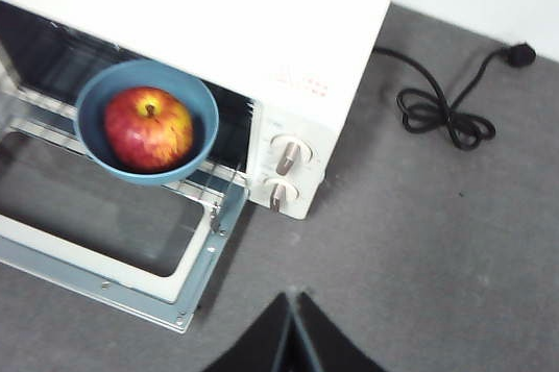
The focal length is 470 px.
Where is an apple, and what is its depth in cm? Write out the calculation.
Position in the image: (147, 123)
Edge pixels: (106, 135), (191, 123)
Size in pixels = √((191 - 106)² + (135 - 123)²) = 86 px
True size ≈ 7.1 cm
Distance from the camera = focal length × true size / size in pixels = 470 × 7.1 / 86 = 38.8 cm
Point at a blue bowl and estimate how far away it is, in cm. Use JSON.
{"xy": [117, 78], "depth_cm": 42.6}
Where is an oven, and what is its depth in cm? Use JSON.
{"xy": [277, 43], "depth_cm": 37.6}
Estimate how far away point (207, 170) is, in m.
0.501
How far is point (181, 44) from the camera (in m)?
0.360
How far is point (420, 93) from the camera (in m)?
0.620
